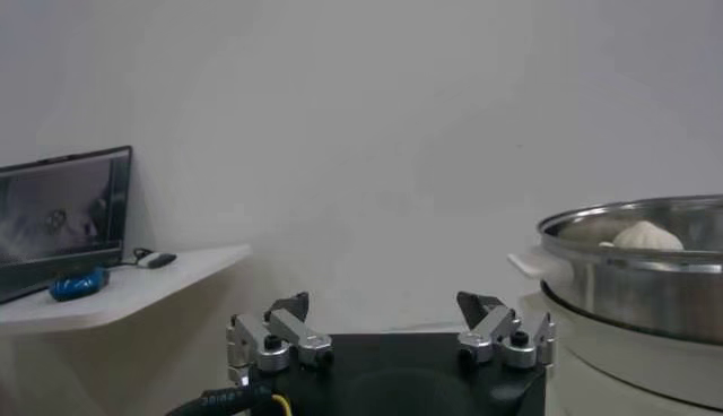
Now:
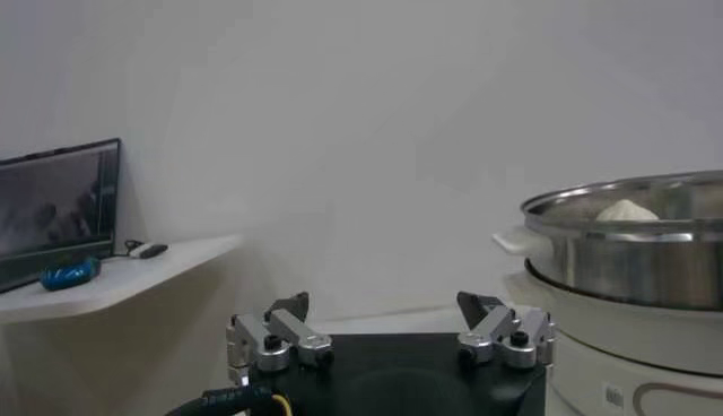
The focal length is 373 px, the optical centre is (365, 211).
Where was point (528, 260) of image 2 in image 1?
[544, 282]
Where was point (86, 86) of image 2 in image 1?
[100, 94]
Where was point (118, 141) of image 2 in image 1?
[129, 149]
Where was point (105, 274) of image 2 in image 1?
[113, 283]
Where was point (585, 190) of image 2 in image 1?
[604, 209]
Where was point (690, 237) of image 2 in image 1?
[719, 269]
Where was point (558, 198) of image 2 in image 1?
[576, 217]
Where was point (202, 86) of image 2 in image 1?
[215, 96]
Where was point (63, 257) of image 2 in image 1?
[73, 267]
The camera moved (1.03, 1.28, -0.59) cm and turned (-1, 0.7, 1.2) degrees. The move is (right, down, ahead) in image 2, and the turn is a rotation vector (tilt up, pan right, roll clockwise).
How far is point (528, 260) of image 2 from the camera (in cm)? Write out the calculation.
Same point in image 1: (544, 282)
Lens distortion: small
Corrected for the turn = (544, 282) rotated by (1, -0.7, -1.2) degrees = (539, 271)
Shift in x = 539 - 528 = 11 px
Pixels from centre = 539 - 365 = 174 px
Depth = (focal length * move right - pixels from centre * move ahead) / shift = (373 * 1.03 - 174 * (-0.59)) / 11 = (384.19 - (-102.66)) / 11 = 486.85 / 11 = 44.3 cm
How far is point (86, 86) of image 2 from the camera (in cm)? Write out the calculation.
Same point in image 1: (100, 94)
Lens distortion: small
Corrected for the turn = (100, 94) rotated by (1, -0.7, -1.2) degrees = (89, 91)
Shift in y = 91 - 86 = 5 px, too small to triangulate
Estimated depth ≈ 77.8 cm
